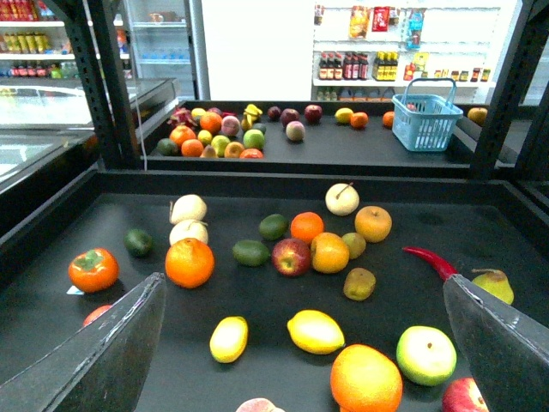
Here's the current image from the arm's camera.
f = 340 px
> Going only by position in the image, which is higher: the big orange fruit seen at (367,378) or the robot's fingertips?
The robot's fingertips
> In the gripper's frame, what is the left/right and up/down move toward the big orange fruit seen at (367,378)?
Right by 114 mm and down by 345 mm
